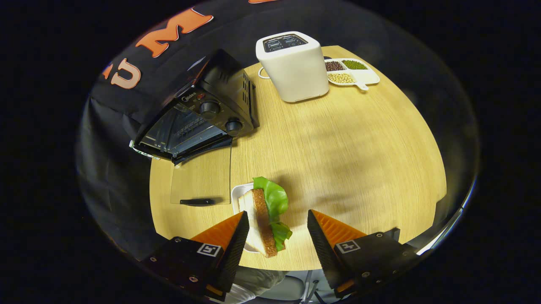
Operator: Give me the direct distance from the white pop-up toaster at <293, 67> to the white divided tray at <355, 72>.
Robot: Roughly 0.219 m.
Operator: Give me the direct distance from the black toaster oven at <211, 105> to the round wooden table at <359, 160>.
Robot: Roughly 0.285 m.
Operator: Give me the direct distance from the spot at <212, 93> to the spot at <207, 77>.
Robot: Roughly 0.042 m.
